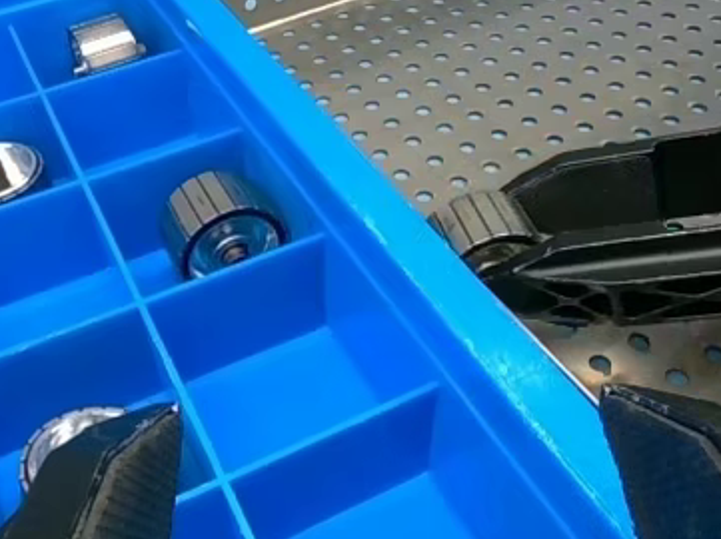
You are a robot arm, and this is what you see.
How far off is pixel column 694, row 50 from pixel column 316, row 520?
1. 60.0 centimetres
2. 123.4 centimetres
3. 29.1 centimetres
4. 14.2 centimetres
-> 3
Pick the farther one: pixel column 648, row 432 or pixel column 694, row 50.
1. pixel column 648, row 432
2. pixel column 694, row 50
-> 2
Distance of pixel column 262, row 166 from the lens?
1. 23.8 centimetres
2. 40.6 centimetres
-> 1
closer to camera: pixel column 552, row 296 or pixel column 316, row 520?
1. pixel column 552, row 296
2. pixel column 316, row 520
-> 2
